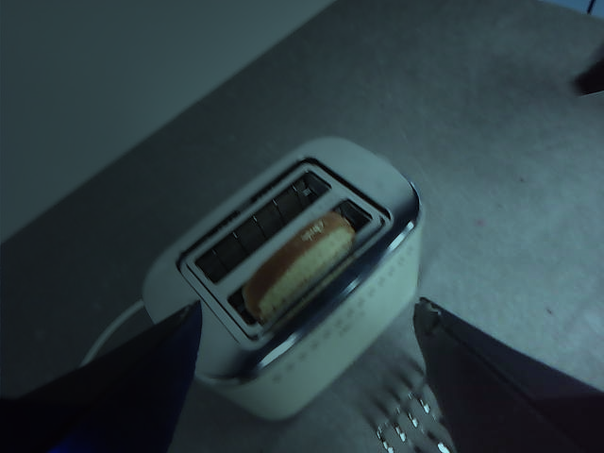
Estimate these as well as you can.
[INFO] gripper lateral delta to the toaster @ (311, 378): 0.3 cm right
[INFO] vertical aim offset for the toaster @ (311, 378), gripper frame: 20.9 cm down
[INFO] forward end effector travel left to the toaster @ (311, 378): 22.1 cm
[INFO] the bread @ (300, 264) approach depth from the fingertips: 17.5 cm
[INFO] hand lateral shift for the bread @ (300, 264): 0.6 cm left
